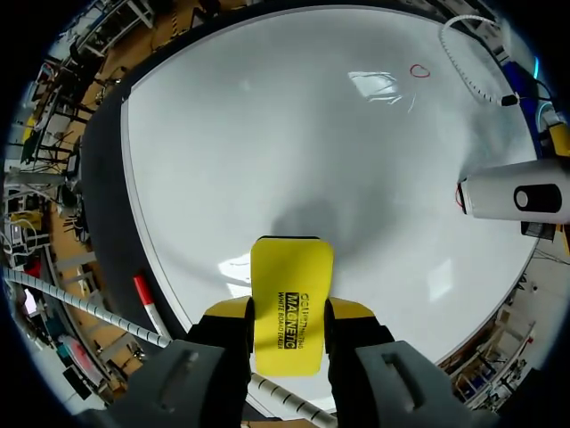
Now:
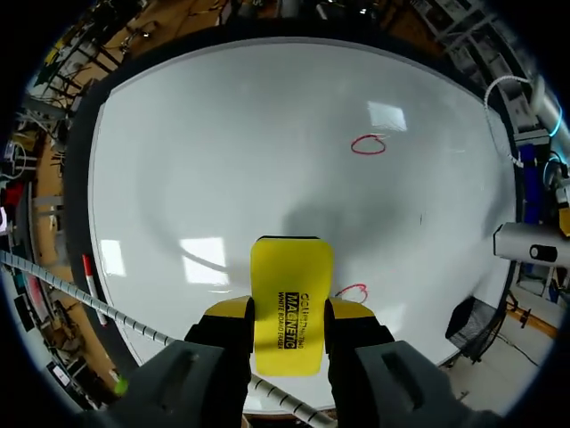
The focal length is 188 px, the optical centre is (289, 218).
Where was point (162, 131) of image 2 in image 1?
[233, 84]
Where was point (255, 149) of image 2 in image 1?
[348, 79]
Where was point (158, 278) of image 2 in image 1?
hidden
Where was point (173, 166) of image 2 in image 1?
[265, 107]
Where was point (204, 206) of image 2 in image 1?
[322, 133]
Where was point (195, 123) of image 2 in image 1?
[274, 68]
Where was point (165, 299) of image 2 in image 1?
hidden
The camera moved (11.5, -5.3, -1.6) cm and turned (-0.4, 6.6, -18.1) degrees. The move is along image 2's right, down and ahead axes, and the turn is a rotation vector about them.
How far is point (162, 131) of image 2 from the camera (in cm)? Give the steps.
In image 1: (233, 84)
Lens distortion: too large to triangulate
Depth ≈ 15.9 cm
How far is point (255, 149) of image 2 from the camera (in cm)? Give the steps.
In image 1: (348, 79)
Lens distortion: too large to triangulate
Depth ≈ 16.7 cm
